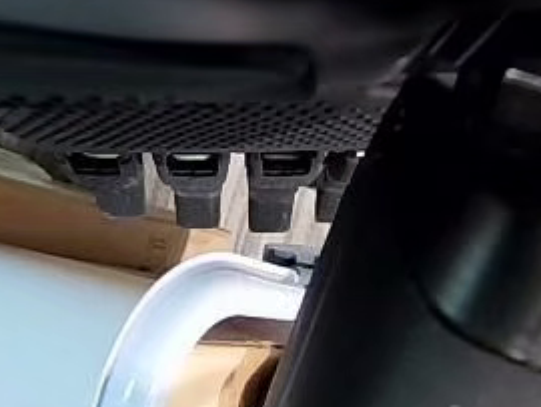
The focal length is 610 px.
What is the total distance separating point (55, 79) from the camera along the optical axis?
0.203ft

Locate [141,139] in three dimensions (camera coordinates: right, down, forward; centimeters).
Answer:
(-2.0, -1.0, 9.5)

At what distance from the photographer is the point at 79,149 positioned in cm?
10.2

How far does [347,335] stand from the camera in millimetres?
63

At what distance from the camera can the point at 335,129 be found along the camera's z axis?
0.088 m

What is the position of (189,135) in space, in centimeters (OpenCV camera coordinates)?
(-1.3, -1.0, 9.4)

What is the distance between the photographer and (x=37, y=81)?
0.063 m

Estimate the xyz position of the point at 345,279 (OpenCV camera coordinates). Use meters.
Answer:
(0.008, 0.008, 0.064)

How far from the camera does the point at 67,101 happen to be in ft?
0.238

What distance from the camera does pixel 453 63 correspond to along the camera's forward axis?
58 millimetres

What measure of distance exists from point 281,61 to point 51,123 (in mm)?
45

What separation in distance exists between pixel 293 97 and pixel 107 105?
0.081 ft

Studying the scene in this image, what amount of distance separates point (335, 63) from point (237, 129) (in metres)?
0.034

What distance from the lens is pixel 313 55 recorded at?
56mm

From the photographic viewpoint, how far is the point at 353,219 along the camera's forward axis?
64mm

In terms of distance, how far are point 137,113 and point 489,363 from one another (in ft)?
0.174

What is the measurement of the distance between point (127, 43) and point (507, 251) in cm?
3.8
